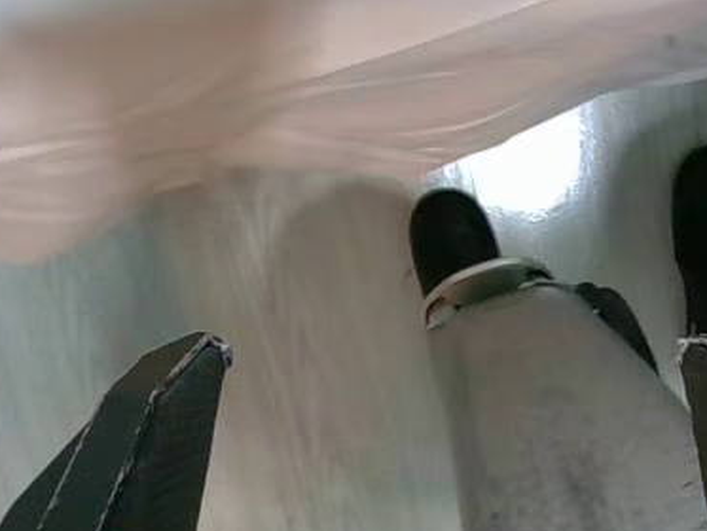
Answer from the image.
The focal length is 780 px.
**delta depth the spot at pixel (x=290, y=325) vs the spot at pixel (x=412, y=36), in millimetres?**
My estimate is 457 mm.

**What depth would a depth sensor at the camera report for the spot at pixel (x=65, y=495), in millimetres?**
Maybe 75 mm.

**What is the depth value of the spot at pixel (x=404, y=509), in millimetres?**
It's roughly 689 mm from the lens.

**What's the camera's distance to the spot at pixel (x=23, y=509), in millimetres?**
Somewhere near 75 mm.

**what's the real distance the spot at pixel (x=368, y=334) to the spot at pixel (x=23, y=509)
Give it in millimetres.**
Just about 591 mm.

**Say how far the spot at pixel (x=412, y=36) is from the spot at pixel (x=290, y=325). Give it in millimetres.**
It comes to 476 mm.

